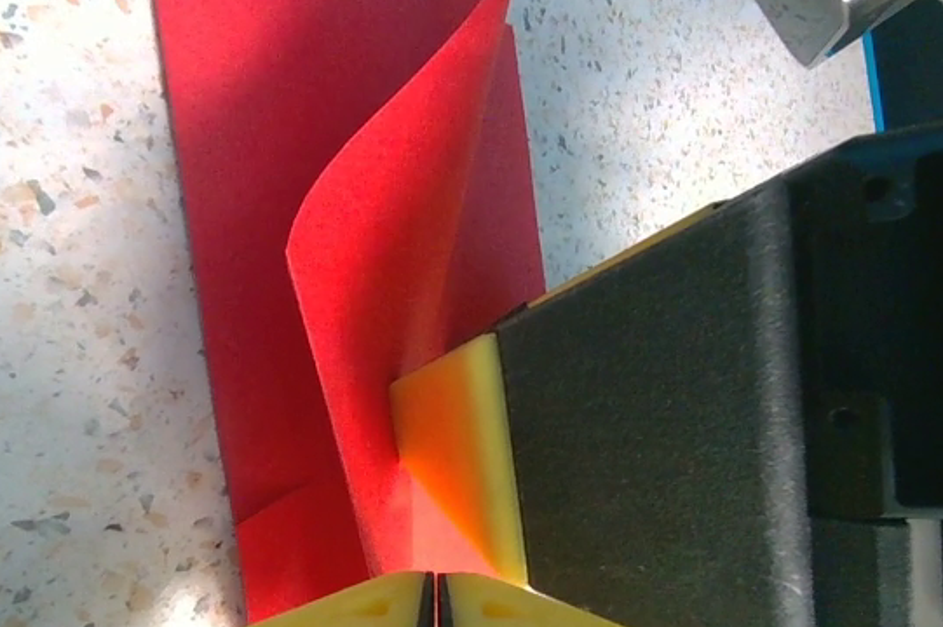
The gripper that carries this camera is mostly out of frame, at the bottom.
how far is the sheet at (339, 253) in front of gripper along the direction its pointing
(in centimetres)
Approximately 5.1 centimetres.
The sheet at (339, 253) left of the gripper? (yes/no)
Yes.
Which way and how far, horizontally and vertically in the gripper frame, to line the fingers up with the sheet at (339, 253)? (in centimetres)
Left: 1.8 centimetres and up: 3.3 centimetres.
